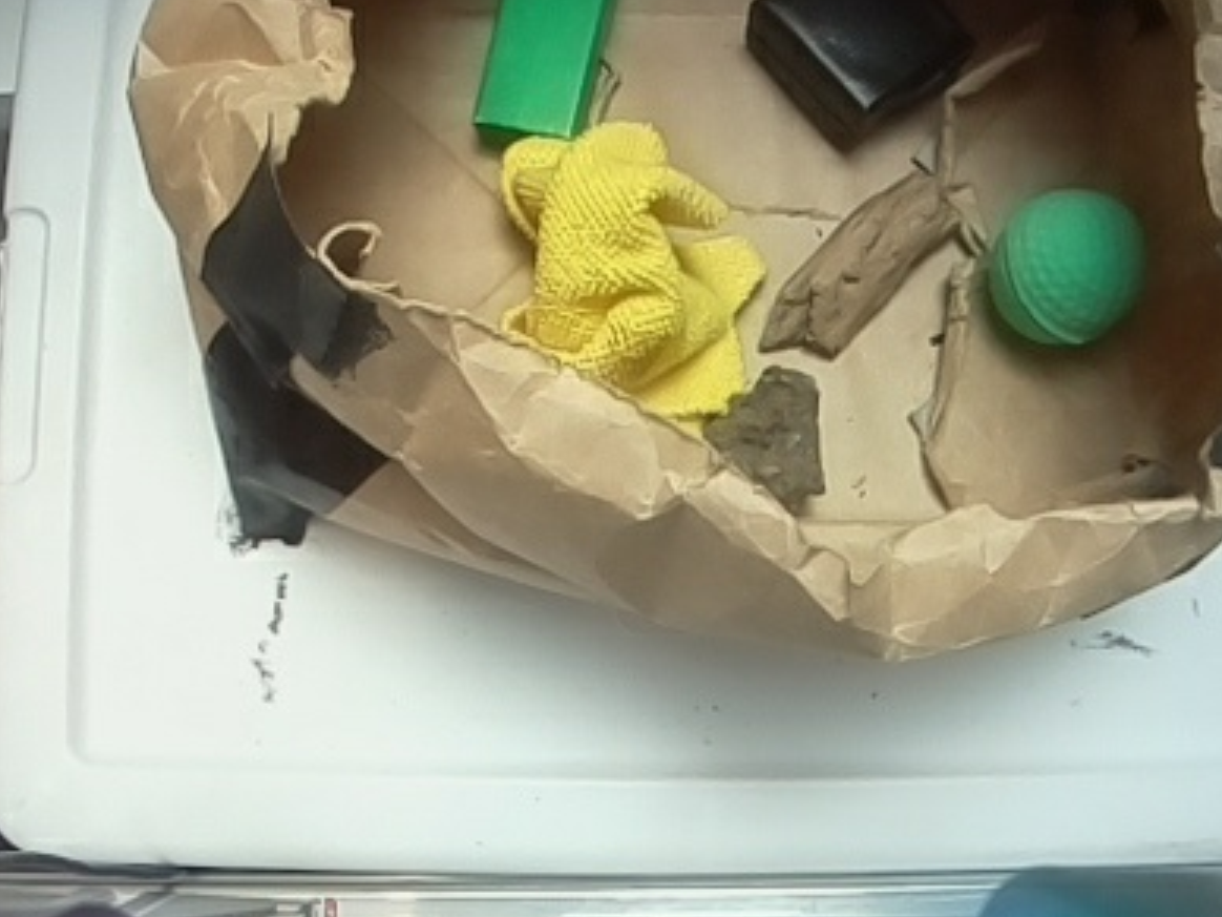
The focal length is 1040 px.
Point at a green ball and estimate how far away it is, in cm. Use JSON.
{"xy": [1072, 247], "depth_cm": 26.6}
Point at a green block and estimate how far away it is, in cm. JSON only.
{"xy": [540, 80], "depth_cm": 28.3}
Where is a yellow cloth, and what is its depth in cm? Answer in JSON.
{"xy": [631, 304], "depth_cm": 24.4}
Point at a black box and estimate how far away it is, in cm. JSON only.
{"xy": [855, 36], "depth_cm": 27.8}
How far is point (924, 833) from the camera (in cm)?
28.4
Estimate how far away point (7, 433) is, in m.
0.30
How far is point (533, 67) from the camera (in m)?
0.28
